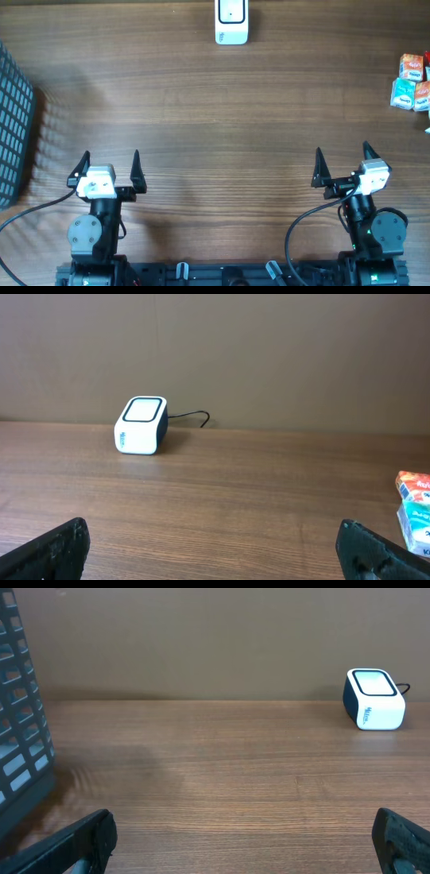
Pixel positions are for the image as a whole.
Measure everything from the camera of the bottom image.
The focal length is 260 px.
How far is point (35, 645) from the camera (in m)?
0.567
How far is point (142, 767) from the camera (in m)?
0.391
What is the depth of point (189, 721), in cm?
52.3
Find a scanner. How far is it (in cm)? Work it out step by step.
Pixel: (373, 700)
Endpoints: (343, 694), (405, 706)
Span in pixels = sqrt((405 - 343)^2 + (706 - 694)^2) = 63 px
Physical span ≈ 11.7 cm
Distance = focal length * physical span / span in pixels = 260 * 11.7 / 63 = 48.3 cm
